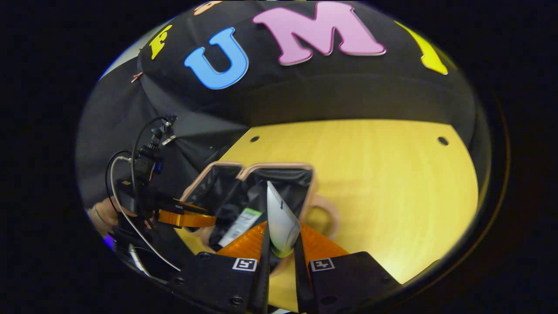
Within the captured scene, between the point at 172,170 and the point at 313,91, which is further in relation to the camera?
the point at 172,170

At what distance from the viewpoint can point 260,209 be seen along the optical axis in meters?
0.35

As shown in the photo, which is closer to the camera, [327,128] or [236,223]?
[236,223]

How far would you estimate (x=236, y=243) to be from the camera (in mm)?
88

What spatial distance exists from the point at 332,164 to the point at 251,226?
12.41 inches

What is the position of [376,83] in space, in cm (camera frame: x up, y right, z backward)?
(31.4, 34.9, -33.9)

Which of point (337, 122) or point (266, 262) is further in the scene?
point (337, 122)

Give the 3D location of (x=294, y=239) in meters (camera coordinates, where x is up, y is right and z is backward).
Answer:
(-0.070, 0.011, -0.093)

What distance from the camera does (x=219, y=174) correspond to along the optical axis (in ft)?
1.71

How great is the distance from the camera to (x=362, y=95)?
417 millimetres

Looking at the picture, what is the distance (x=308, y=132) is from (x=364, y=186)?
37.8 cm

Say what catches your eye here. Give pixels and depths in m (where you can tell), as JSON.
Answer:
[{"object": "silver tube", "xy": [281, 215], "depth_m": 0.091}, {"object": "wooden table", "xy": [384, 183], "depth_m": 0.292}, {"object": "pink handle", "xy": [327, 209]}, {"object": "suitcase", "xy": [279, 165], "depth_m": 0.374}]

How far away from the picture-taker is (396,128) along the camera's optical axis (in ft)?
1.35

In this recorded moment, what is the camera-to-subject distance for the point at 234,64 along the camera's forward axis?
429mm

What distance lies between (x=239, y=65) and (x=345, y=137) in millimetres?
549

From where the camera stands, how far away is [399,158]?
32.1cm

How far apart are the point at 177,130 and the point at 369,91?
40.25 inches

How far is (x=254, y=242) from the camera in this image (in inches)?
3.65
